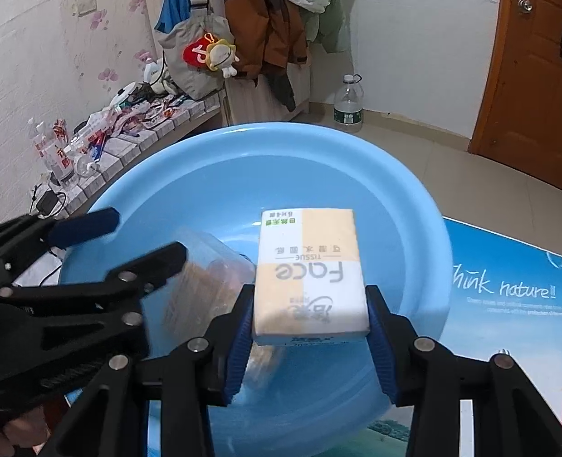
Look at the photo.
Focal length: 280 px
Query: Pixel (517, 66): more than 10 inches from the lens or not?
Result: yep
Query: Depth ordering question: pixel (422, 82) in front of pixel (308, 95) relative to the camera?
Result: yep
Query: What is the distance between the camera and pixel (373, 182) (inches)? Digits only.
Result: 7.8
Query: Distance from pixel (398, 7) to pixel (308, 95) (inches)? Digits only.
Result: 30.8
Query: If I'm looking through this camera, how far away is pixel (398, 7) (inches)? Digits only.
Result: 36.6
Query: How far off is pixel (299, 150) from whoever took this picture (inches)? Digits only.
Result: 9.5
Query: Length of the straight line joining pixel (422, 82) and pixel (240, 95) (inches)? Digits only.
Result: 36.7
